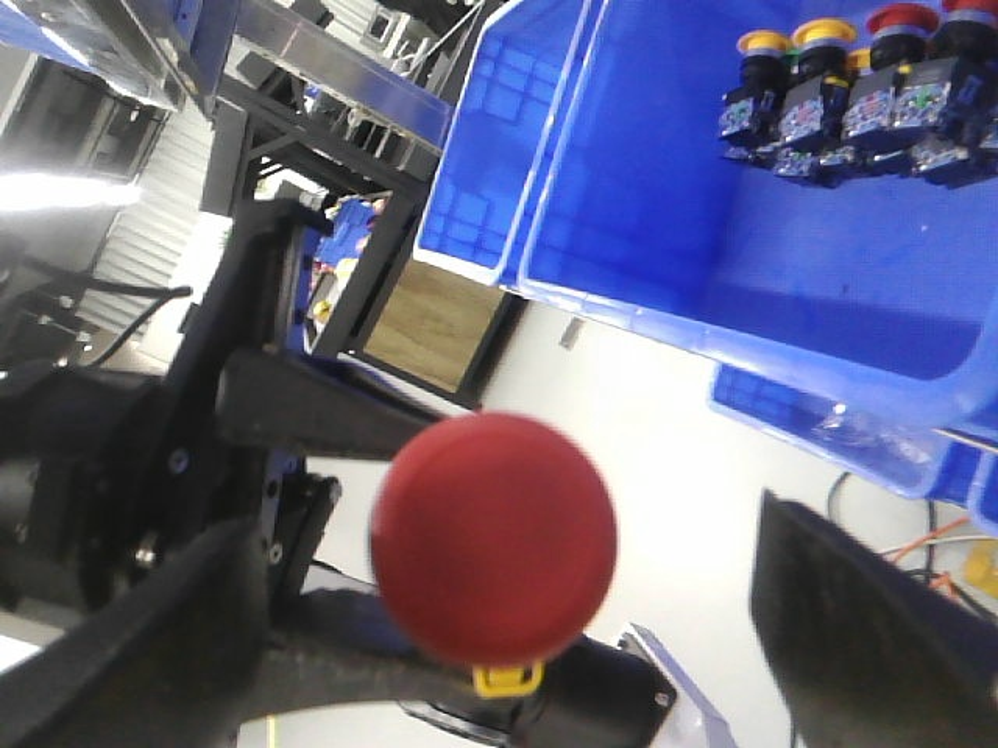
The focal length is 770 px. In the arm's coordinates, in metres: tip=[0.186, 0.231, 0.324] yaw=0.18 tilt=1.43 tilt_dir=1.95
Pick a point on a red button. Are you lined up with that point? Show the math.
Red button: at (493, 529)
Spot straight below the gripper: (514, 566)
Offset right in the picture ~ 0.007 m, after correcting for the viewing angle (in raw pixels, the point is left of the landing spot)
Offset up in the picture ~ -0.002 m
Picture right, in the arm's axes = (cos(yaw), sin(yaw)) = (cos(0.18), sin(0.18)) = (0.984, 0.179)
Picture up, in the arm's axes = (-sin(yaw), cos(yaw)) = (-0.179, 0.984)
Move = offset right * picture right + offset up * picture up = 0.007 * (0.984, 0.179) + (-0.002) * (-0.179, 0.984) = (0.007, -0.001) m
Target = tip + move = (0.186, 0.231) + (0.007, -0.001) = (0.193, 0.230) m
Length of the move = sqrt(0.007**2 + (-0.001)**2) = 0.007 m
Lined up (within 0.02 m)? 0.007 < 0.02, so yes
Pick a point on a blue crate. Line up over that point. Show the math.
Blue crate: at (853, 296)
Spot straight below the gripper: (514, 566)
Offset right in the picture ~ -0.009 m, after correcting for the viewing angle (in raw pixels, the point is right of the landing spot)
Offset up in the picture ~ 0.349 m
Picture right, in the arm's axes = (cos(yaw), sin(yaw)) = (cos(0.18), sin(0.18)) = (0.984, 0.179)
Picture up, in the arm's axes = (-sin(yaw), cos(yaw)) = (-0.179, 0.984)
Move = offset right * picture right + offset up * picture up = -0.009 * (0.984, 0.179) + 0.349 * (-0.179, 0.984) = (-0.071, 0.342) m
Target = tip + move = (0.186, 0.231) + (-0.071, 0.342) = (0.115, 0.573) m
Length of the move = sqrt((-0.071)**2 + 0.342**2) = 0.349 m
Lined up already (within 0.02 m)? 0.349 >= 0.02, so no
